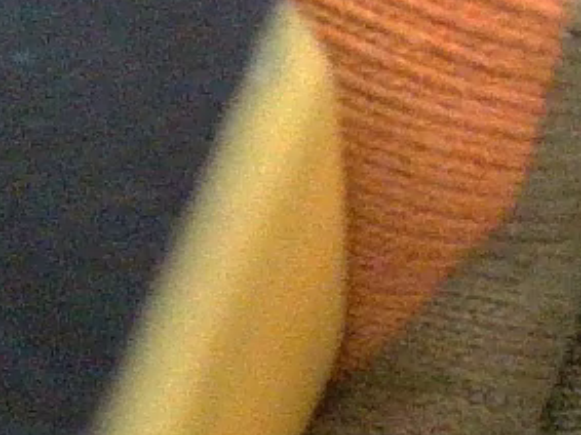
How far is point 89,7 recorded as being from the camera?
0.130 ft

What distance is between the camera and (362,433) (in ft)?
0.241

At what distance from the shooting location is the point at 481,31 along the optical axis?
0.224ft

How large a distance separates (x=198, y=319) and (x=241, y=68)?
0.013m

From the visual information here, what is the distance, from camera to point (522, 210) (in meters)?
0.073

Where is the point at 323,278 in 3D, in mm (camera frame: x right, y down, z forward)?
(2, 5, 60)

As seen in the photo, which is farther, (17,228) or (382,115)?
(382,115)

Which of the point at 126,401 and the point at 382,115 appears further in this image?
the point at 382,115

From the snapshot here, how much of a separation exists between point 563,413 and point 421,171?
0.033 meters

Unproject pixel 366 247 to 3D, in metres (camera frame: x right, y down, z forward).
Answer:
(0.006, 0.003, 0.070)

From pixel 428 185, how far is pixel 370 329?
0.046ft

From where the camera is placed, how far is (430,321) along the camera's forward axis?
0.242 ft

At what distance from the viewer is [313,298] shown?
58 mm

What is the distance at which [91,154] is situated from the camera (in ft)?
0.126

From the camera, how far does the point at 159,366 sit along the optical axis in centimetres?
4.0

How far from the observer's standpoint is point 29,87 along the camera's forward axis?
3.6 cm

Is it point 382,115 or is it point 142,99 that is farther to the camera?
point 382,115

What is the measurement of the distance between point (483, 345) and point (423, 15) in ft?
0.099

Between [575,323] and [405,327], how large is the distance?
19 mm

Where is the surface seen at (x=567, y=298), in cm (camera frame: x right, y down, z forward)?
(2.6, 0.8, 7.8)
